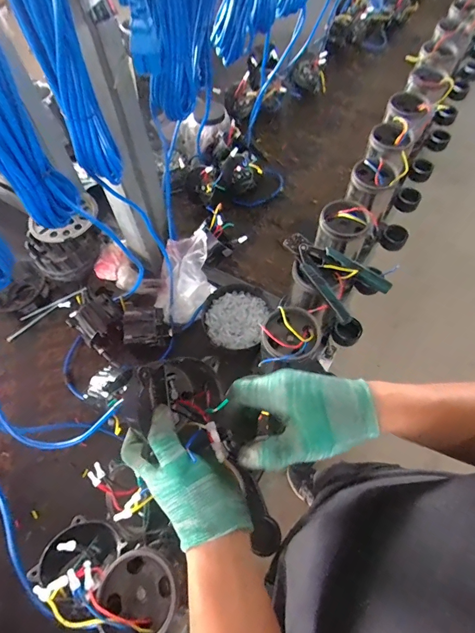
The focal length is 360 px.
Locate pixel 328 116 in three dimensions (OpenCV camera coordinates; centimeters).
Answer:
(27.1, -59.5, 106.6)

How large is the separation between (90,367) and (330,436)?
21.85 inches

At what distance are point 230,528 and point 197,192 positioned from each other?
764 millimetres

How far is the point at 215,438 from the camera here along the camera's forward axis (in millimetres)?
339

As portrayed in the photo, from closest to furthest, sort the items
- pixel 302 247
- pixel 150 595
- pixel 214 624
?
pixel 214 624
pixel 150 595
pixel 302 247

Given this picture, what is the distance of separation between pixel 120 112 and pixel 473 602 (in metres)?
0.64

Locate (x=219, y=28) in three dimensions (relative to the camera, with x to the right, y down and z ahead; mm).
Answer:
(-33, -519, 645)

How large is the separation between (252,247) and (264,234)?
5.0 centimetres

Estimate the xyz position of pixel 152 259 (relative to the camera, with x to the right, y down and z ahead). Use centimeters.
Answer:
(-18.0, -12.1, 75.7)

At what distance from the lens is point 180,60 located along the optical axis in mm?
521

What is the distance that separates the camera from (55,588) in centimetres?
39.7

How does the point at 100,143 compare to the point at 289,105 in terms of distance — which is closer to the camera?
the point at 100,143

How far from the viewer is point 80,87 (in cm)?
40.2

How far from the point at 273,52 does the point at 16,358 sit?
44.77 inches

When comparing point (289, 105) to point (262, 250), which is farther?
point (289, 105)

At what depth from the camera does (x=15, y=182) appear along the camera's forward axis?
39.2cm

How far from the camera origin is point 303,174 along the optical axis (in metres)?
0.98

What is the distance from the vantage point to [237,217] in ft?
2.88

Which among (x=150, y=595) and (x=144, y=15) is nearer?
(x=144, y=15)

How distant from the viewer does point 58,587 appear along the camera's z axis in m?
0.40

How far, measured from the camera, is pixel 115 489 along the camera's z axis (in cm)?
50.4

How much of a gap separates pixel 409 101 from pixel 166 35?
55.5cm

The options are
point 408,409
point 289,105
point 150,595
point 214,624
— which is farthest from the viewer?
point 289,105
